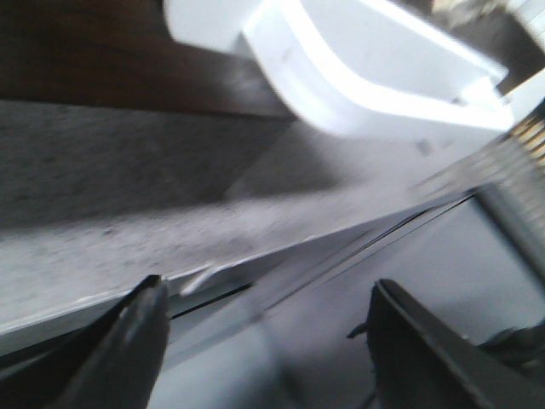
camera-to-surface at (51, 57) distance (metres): 0.085
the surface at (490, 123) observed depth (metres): 0.179
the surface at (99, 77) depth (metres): 0.095
